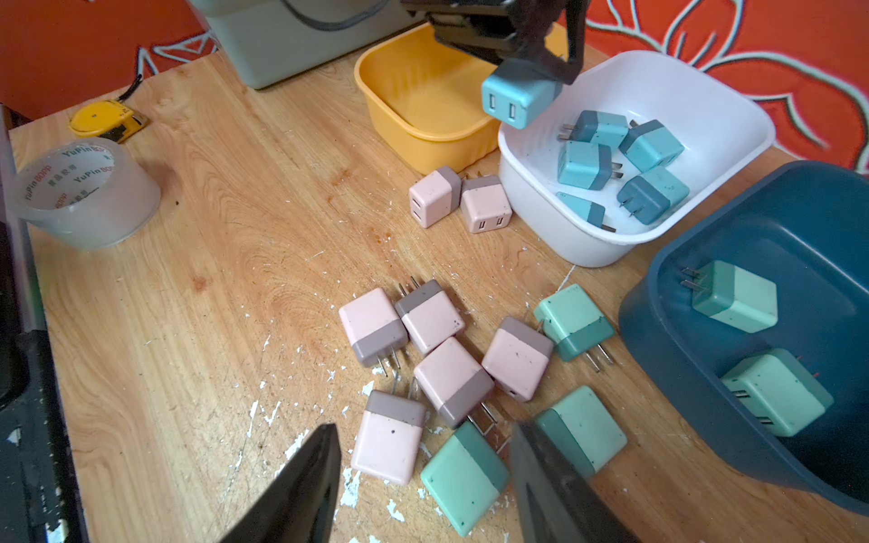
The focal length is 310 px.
Q: The yellow bin located at (417, 80) within 20 cm of the fingers' ends? Return JSON.
A: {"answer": false}
Q: Which ways, and how much each, should the gripper shift so its fingertips land on the pink plug located at (436, 193) in cm? Roughly is fine. Return JSON. Use signs: + is right and down and forward.
A: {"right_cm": 1, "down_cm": -2, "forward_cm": 21}
Q: Find: distance between gripper tips and the blue bin located at (767, 221). (Unit: cm) Roughly is fine. Return JSON.
A: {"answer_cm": 41}
